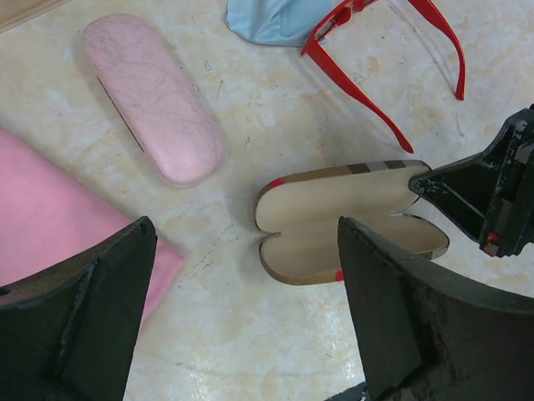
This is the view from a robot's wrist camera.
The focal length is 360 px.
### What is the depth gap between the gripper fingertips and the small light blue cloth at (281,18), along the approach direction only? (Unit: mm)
About 265 mm.

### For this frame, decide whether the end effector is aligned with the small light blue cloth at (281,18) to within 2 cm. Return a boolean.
False

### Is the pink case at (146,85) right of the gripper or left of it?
Left.

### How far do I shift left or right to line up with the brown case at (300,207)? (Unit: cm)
Right 4.3 cm.

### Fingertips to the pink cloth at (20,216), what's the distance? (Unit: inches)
About 7.6 in.

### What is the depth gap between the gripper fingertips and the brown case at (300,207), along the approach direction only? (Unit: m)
About 0.091 m.

